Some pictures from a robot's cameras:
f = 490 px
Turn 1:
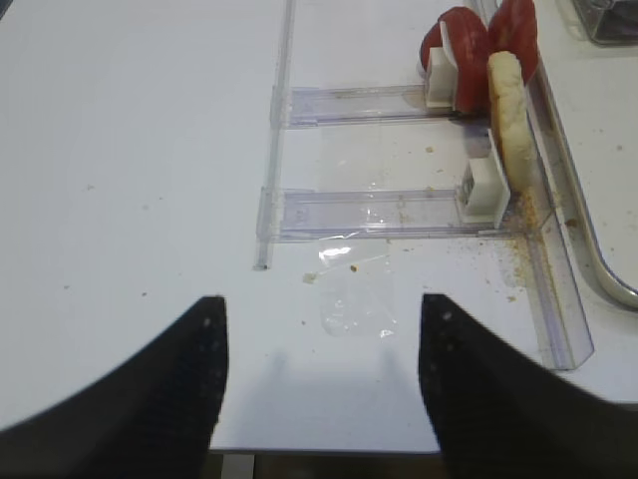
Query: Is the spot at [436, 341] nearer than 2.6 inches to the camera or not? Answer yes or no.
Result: No
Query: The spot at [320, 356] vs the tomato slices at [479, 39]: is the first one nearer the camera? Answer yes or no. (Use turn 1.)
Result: Yes
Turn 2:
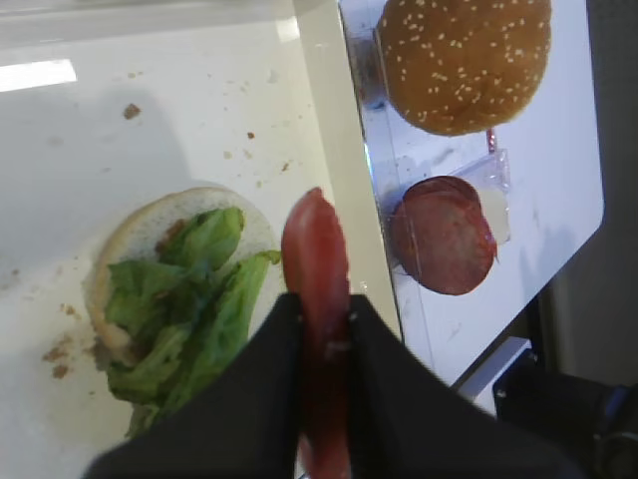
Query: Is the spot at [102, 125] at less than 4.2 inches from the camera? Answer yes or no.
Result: No
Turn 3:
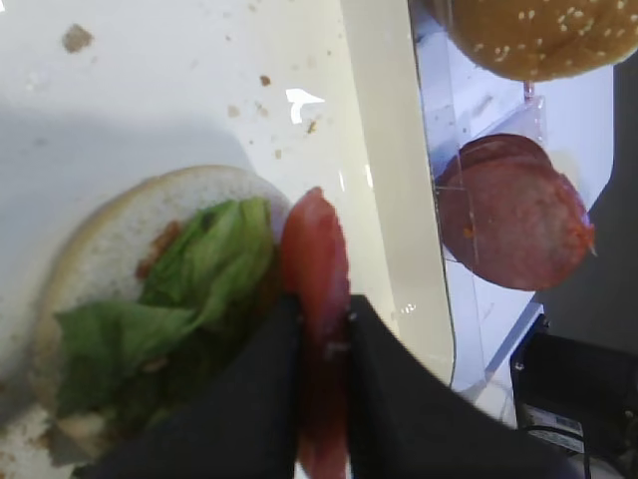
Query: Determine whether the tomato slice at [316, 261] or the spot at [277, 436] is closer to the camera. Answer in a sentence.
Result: In the depth comparison of the tomato slice at [316, 261] and the spot at [277, 436], the closer one is the spot at [277, 436].
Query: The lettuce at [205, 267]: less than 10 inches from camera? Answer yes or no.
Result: Yes
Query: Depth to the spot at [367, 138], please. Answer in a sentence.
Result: The spot at [367, 138] appears at a camera distance of 8.1 inches.
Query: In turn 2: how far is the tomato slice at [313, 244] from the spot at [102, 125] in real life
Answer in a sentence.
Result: From the spot at [102, 125] to the tomato slice at [313, 244] it is 5.1 inches.
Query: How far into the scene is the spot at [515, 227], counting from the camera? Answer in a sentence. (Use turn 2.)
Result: Along the camera's viewing axis, the spot at [515, 227] is 18.1 inches out.
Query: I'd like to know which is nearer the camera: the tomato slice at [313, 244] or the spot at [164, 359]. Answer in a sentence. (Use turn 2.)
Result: Between the tomato slice at [313, 244] and the spot at [164, 359], the one more in the foreground is the tomato slice at [313, 244].
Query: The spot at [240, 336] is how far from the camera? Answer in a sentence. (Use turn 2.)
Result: The spot at [240, 336] is at a depth of 8.3 inches.
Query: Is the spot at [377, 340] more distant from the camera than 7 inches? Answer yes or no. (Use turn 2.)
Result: No
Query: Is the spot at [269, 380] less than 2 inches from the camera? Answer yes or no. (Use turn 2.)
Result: No
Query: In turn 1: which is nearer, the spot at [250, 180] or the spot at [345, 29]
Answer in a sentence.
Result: Of the spot at [250, 180] and the spot at [345, 29], the lower depth value goes to the spot at [250, 180].
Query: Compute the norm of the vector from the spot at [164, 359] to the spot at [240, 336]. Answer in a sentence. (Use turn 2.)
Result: The real-world distance between the spot at [164, 359] and the spot at [240, 336] is approximately 1.4 inches.
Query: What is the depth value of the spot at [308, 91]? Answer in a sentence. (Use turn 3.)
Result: Looking through the camera, the spot at [308, 91] is about 7.0 inches away.
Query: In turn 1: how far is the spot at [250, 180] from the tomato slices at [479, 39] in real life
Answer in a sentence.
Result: From the tomato slices at [479, 39] to the spot at [250, 180] it is 7.2 inches.
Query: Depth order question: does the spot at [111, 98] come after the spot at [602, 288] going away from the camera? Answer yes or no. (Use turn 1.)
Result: Yes
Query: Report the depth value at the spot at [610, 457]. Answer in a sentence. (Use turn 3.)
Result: Relative to the camera, the spot at [610, 457] sits at a depth of 15.1 inches.
